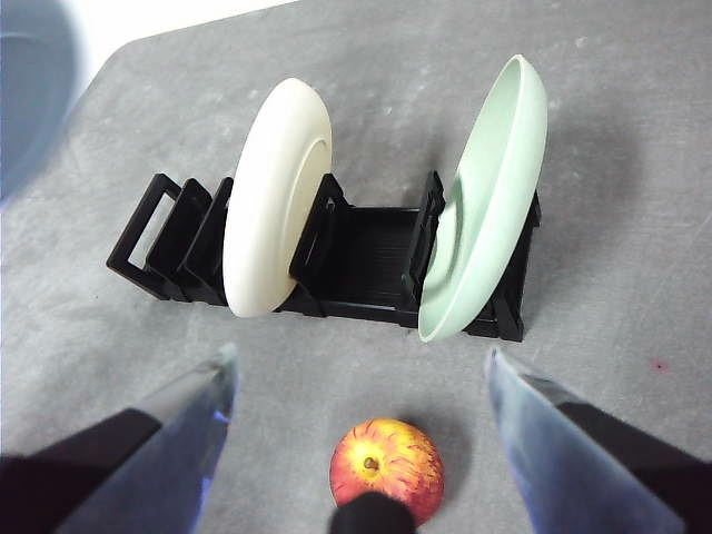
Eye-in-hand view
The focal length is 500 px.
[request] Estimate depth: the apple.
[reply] around 12.5 inches
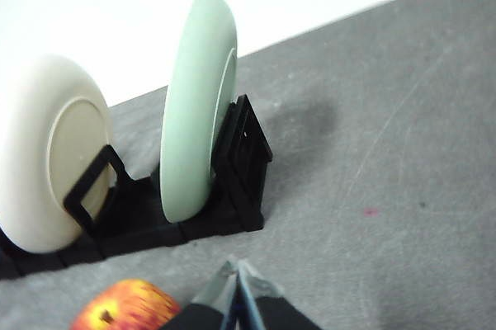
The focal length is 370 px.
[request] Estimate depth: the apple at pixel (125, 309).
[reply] around 9.0 inches
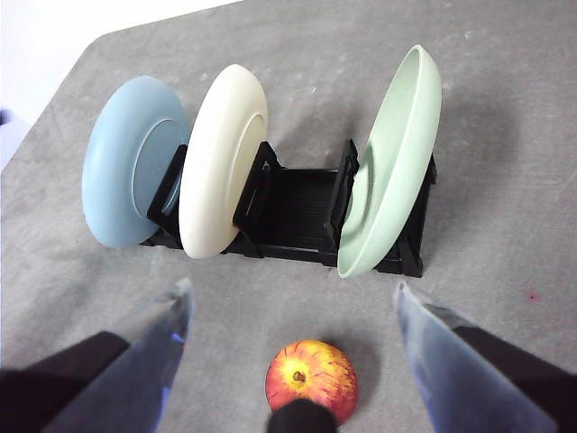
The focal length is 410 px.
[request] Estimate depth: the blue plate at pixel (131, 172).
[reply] around 16.4 inches
